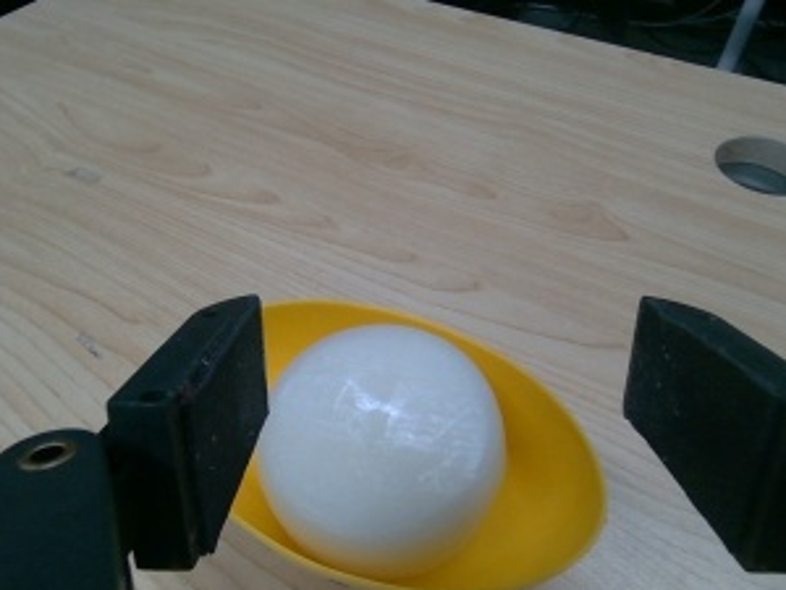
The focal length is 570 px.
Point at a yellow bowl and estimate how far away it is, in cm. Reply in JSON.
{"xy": [546, 517], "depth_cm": 14.8}
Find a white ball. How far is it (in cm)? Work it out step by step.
Position in the image: (383, 436)
Edge pixels: (382, 326), (382, 575)
Size in the image = 575 - 326 = 249 px
Real size ~ 6.4 cm
Depth = focal length * real size / size in the image = 570 * 6.4 / 249 = 14.7 cm
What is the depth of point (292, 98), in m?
0.357
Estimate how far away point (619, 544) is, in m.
0.183
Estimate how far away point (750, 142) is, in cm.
31.4
